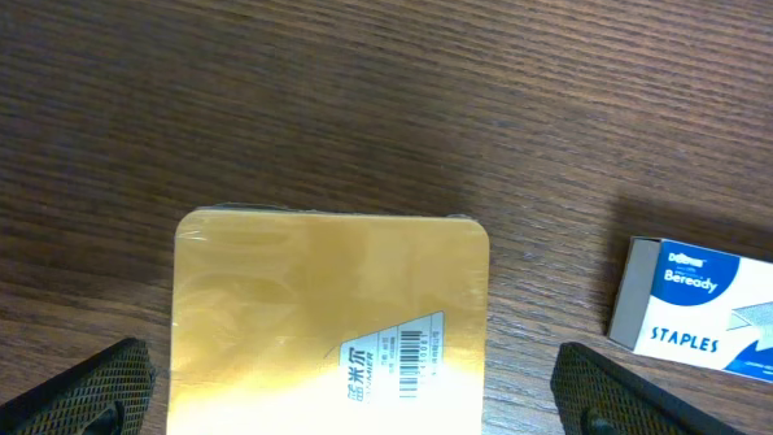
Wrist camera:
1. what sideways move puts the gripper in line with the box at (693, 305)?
It's 0.088 m right.
